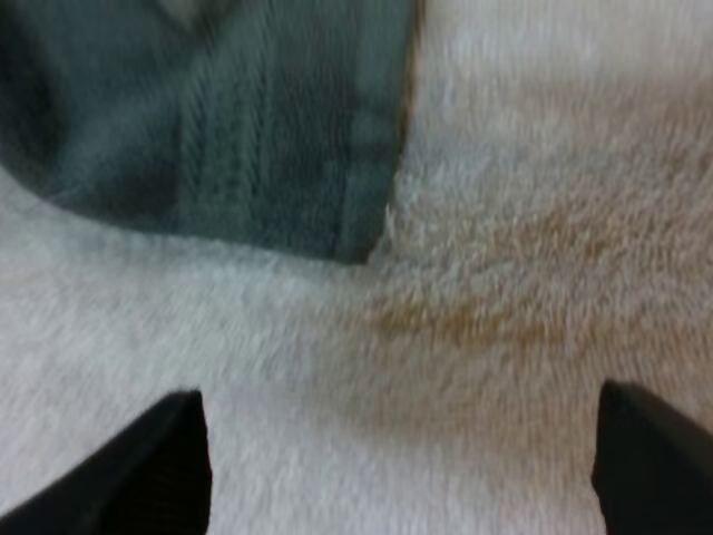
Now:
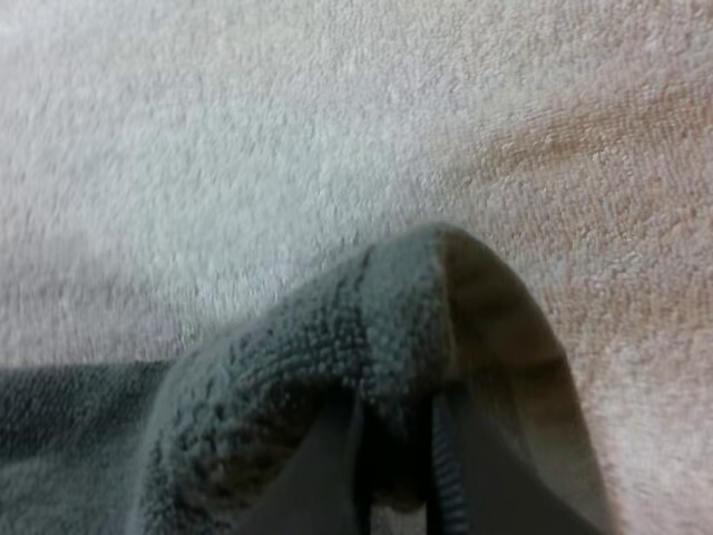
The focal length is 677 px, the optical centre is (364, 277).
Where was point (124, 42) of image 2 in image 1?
out of view
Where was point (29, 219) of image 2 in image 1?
out of view
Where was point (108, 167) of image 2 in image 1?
out of view
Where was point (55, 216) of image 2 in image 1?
out of view
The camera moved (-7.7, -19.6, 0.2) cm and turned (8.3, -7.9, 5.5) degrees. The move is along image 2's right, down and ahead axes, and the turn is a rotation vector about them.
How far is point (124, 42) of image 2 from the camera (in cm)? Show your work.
Same point in image 1: out of view, so can't triangulate
Depth by eye: about 31.1 cm
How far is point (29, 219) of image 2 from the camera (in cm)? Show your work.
Same point in image 1: out of view, so can't triangulate
Depth by eye: about 32.2 cm
